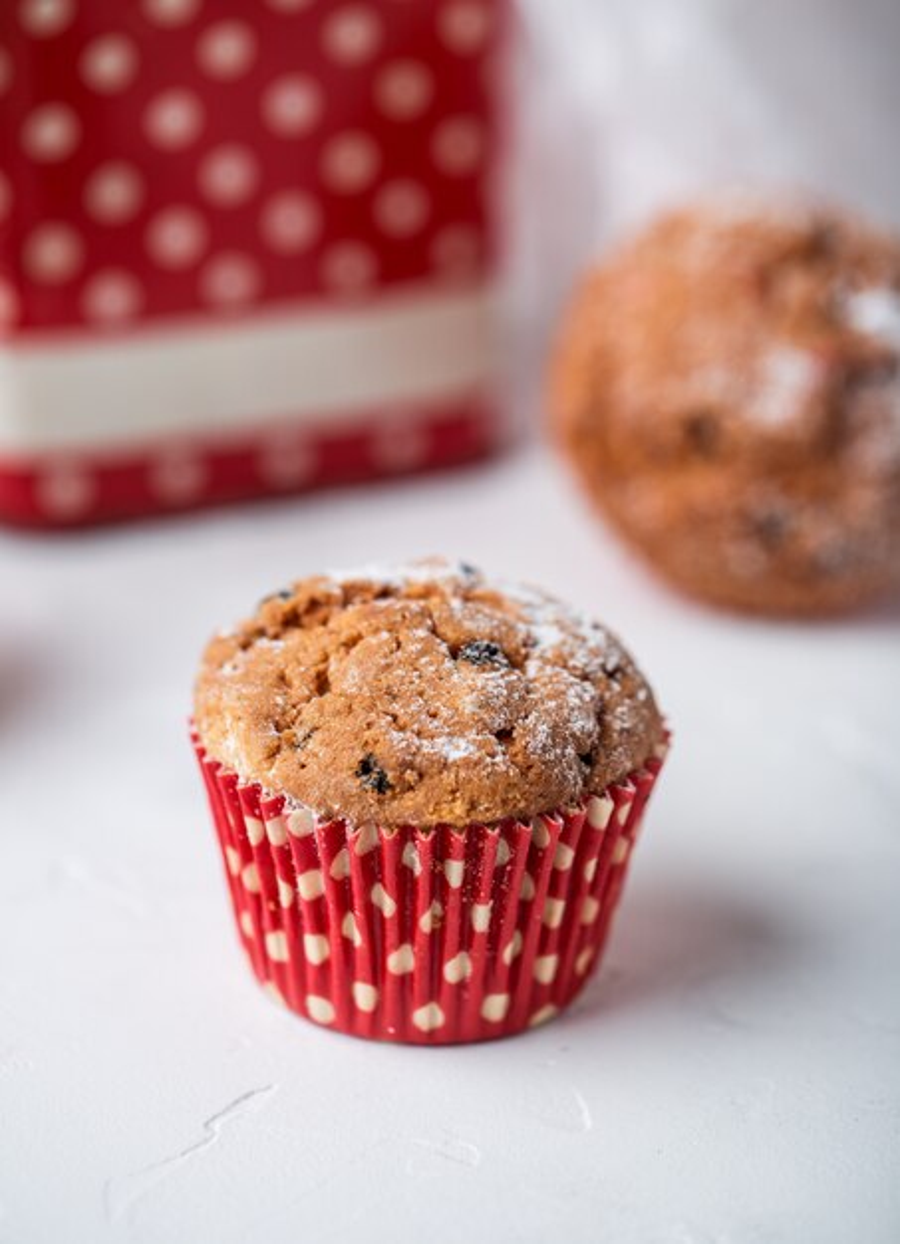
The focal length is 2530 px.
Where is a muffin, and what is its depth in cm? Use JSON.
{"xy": [422, 795], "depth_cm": 35.8}
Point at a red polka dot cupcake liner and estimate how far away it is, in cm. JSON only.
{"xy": [426, 911], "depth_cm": 36.6}
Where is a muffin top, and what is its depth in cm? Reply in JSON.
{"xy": [422, 700], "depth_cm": 36.8}
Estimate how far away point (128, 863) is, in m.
0.421
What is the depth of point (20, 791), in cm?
43.8
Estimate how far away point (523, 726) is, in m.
0.366
